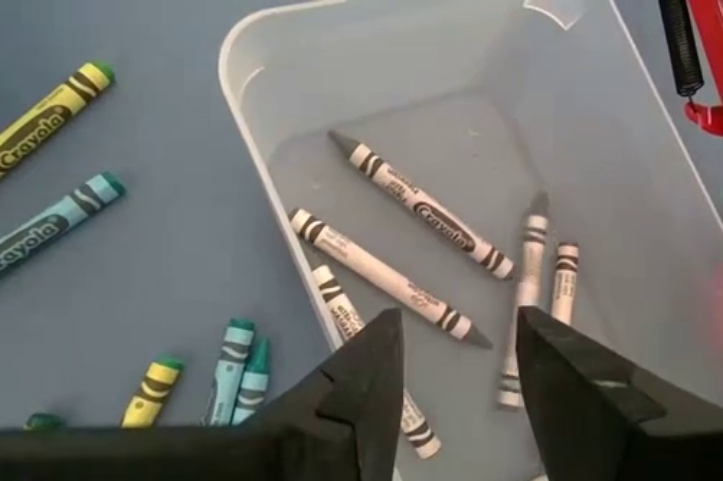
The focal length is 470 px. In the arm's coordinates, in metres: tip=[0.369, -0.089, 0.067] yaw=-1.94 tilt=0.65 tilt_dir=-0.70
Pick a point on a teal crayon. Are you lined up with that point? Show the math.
Teal crayon: pixel (257, 376)
Spot straight below the gripper: (396, 352)
Error right in the image ≈ -0.048 m
Error up in the image ≈ -0.008 m
Image right, in the arm's axes = (cos(yaw), sin(yaw)) = (cos(-1.94), sin(-1.94)) = (-0.361, -0.933)
Image up, in the arm's axes = (-sin(yaw), cos(yaw)) = (0.933, -0.361)
Move = error right × image right + error up × image up = -0.048 × (-0.361, -0.933) + (-0.008) × (0.933, -0.361) = (0.010, 0.048) m
New position = tip + move = (0.369, -0.089) + (0.010, 0.048) = (0.379, -0.041) m
Distance to move = √(0.010² + 0.048²) = 0.049 m
Lined up (within 0.02 m)? 0.049 ≥ 0.02, so no
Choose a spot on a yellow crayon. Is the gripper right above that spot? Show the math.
Yellow crayon: pixel (16, 143)
Spot straight below the gripper: (396, 352)
Error right in the image ≈ -0.129 m
Error up in the image ≈ 0.065 m
Image right, in the arm's axes = (cos(yaw), sin(yaw)) = (cos(-1.94), sin(-1.94)) = (-0.361, -0.933)
Image up, in the arm's axes = (-sin(yaw), cos(yaw)) = (0.933, -0.361)
Move = error right × image right + error up × image up = -0.129 × (-0.361, -0.933) + 0.065 × (0.933, -0.361) = (0.107, 0.097) m
New position = tip + move = (0.369, -0.089) + (0.107, 0.097) = (0.476, 0.008) m
Distance to move = √(0.107² + 0.097²) = 0.144 m
Lined up (within 0.02 m)? 0.144 ≥ 0.02, so no
